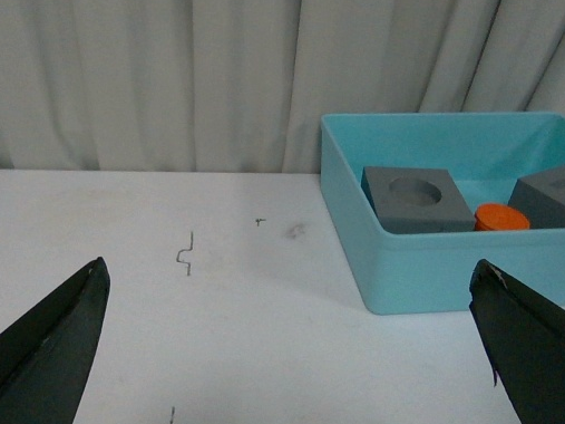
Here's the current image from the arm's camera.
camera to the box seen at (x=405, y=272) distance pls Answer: 0.372 m.
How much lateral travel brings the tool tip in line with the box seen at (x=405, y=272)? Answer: 0.130 m right.
